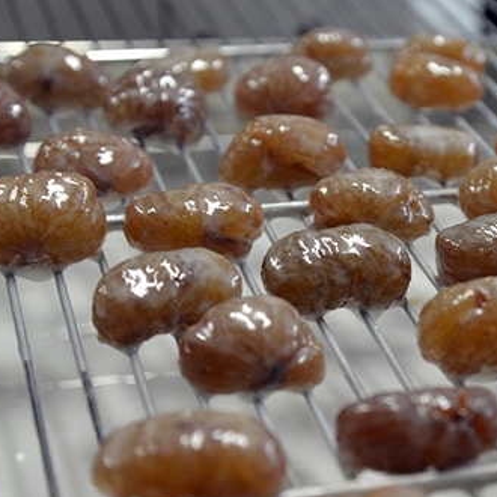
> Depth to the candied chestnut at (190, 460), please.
15.0 inches
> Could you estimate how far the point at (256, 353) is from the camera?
16.5 inches
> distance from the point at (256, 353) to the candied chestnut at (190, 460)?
1.7 inches
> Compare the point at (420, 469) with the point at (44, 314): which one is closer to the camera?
the point at (420, 469)
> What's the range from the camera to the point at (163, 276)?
17.6 inches
